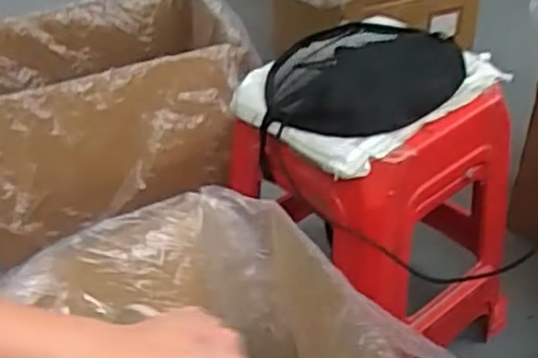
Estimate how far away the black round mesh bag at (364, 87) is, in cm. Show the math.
Opposite edges: (268, 72), (461, 85)
Real size ≈ 24.3 cm
Size in the image = √((461 − 268)² + (85 − 72)²) = 193 px
Focal length ≈ 720 px
Distance from the camera = focal length × real size / size in the image = 720 × 24.3 / 193 = 90.7 cm
